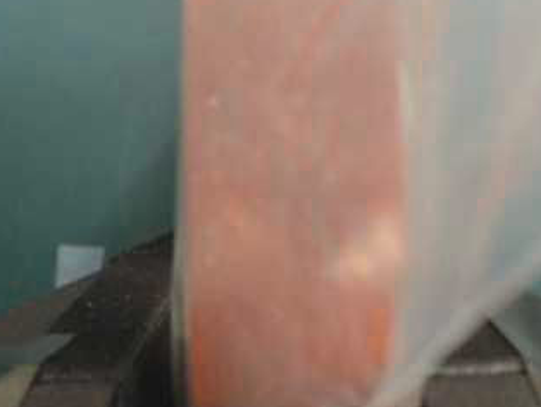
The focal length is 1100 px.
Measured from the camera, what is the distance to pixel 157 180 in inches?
6.08

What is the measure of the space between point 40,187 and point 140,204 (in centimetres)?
1.4

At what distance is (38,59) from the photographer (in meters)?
0.158

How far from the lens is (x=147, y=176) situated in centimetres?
15.5

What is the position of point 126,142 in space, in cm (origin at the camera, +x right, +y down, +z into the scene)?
(-2.0, -0.9, 15.6)

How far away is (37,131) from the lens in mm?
156

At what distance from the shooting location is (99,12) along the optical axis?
0.524 feet

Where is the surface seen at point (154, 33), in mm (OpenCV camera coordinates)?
(-17, -24, 159)

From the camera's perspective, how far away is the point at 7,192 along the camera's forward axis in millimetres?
155

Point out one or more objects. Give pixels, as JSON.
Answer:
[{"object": "bag", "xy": [305, 130]}]

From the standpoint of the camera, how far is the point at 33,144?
0.511ft

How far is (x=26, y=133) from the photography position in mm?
156

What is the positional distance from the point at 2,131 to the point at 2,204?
0.010m
